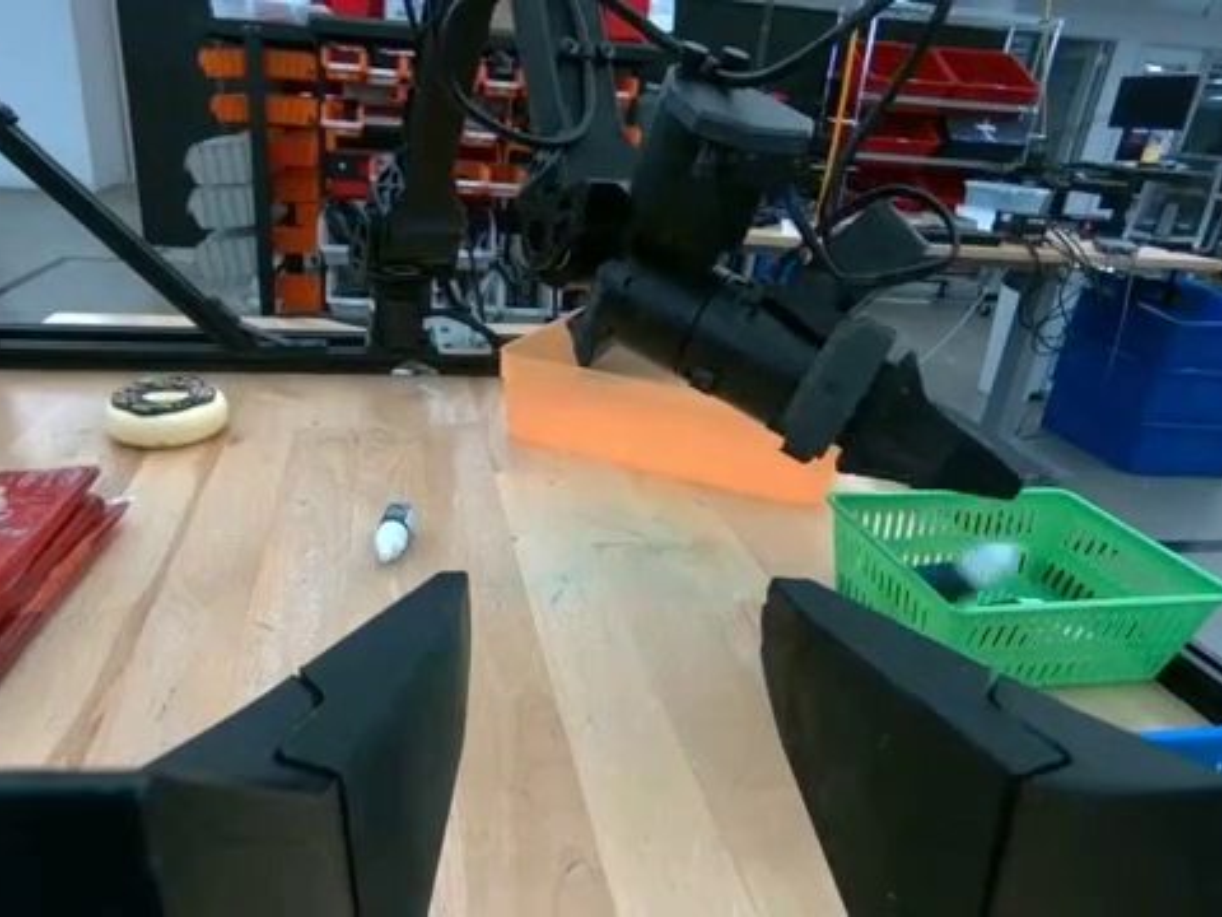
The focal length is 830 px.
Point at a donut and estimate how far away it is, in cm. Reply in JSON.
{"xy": [164, 411], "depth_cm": 58.6}
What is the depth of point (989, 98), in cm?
337.5
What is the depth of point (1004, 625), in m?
0.362
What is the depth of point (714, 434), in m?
0.563
